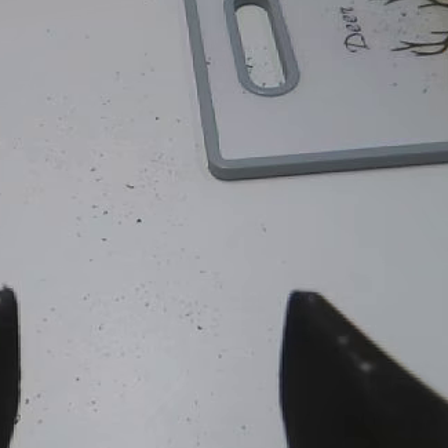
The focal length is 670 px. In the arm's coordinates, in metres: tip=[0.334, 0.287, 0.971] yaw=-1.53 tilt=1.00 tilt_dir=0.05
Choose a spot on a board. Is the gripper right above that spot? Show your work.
Board: pixel (244, 146)
Spot straight below the gripper: below the image
Error right in the image: about 0.058 m
Error up in the image: about 0.212 m
Image right, in the arm's axes = (cos(yaw), sin(yaw)) = (cos(-1.53), sin(-1.53)) = (0.041, -0.999)
Image up, in the arm's axes = (-sin(yaw), cos(yaw)) = (0.999, 0.041)
Move = error right * image right + error up * image up = 0.058 * (0.041, -0.999) + 0.212 * (0.999, 0.041) = (0.214, -0.049) m
New position = tip + move = (0.334, 0.287) + (0.214, -0.049) = (0.548, 0.238) m
Length of the move = sqrt(0.214^2 + (-0.049)^2) = 0.220 m
Lined up (within 0.02 m)? 0.220 >= 0.02, so no
